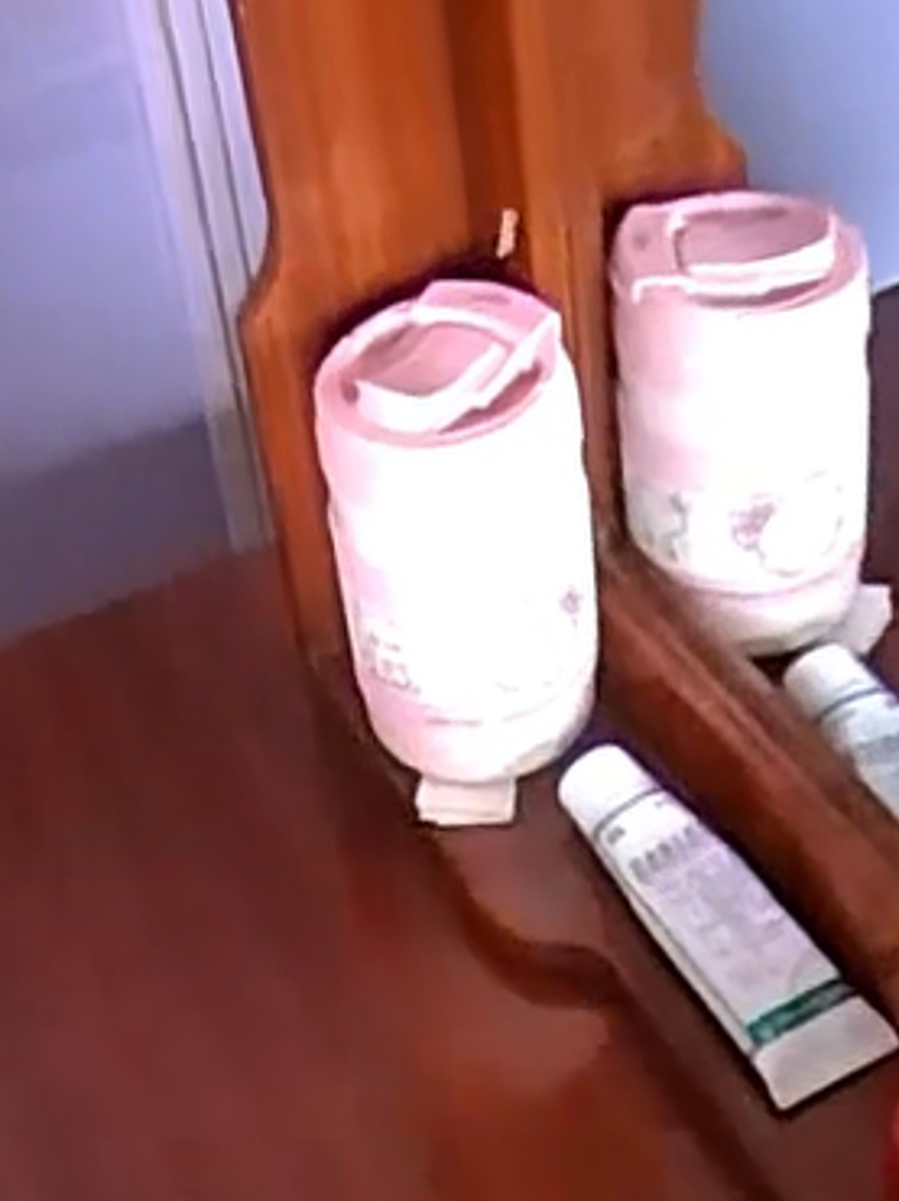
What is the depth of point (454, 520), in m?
0.60
